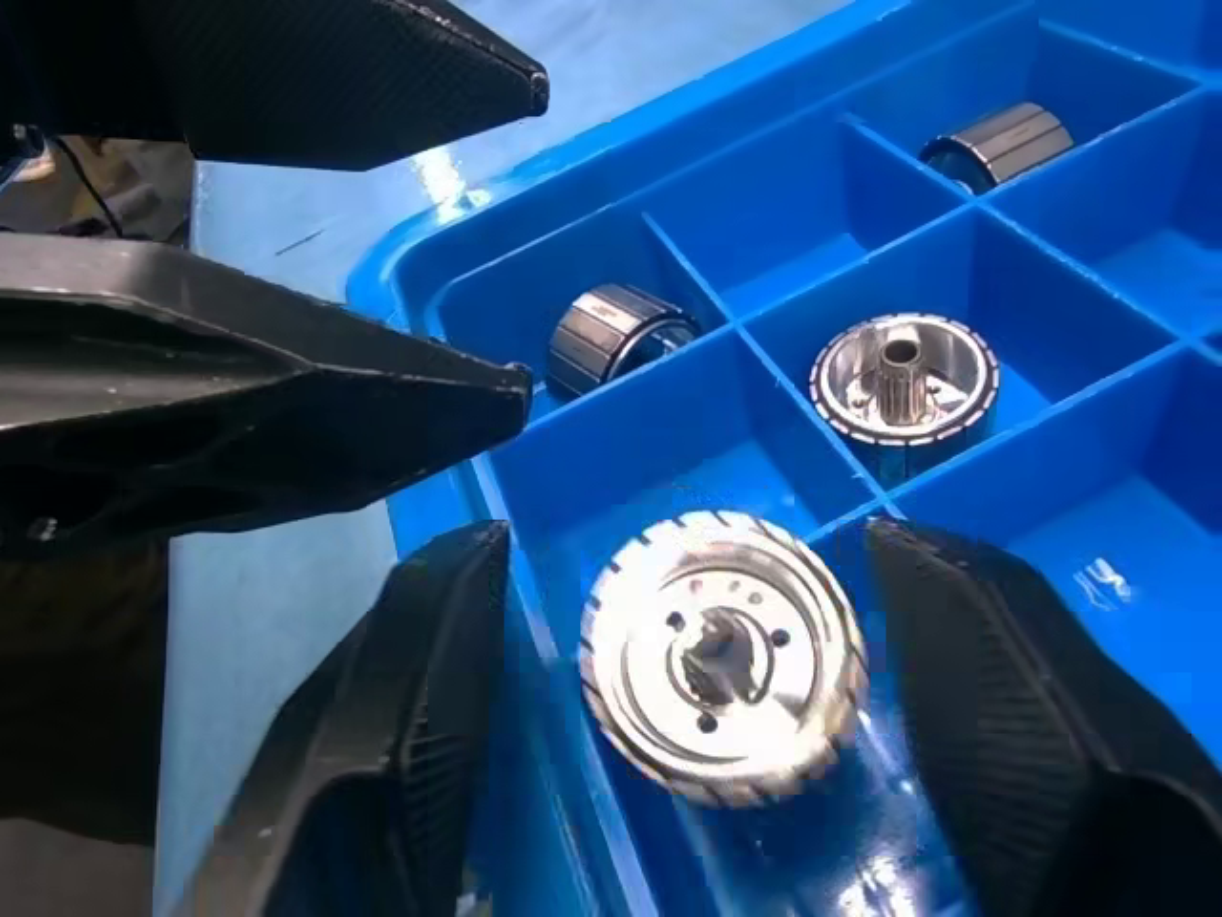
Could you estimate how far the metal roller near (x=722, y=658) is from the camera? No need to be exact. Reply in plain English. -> Depth: 4 in.
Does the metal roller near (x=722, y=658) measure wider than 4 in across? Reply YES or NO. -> NO
